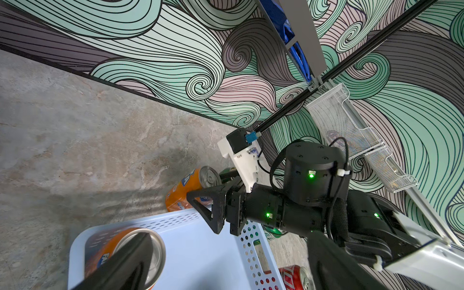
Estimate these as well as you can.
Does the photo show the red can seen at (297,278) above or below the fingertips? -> below
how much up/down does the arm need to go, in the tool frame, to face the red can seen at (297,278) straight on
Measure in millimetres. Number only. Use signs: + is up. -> -307
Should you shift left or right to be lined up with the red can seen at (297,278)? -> right
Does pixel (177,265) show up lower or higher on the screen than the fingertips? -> lower
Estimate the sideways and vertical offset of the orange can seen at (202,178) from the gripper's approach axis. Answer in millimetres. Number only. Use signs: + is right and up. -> [-48, -88]
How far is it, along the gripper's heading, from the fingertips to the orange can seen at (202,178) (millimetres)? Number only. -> 172
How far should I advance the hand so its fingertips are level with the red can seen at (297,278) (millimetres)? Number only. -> 131
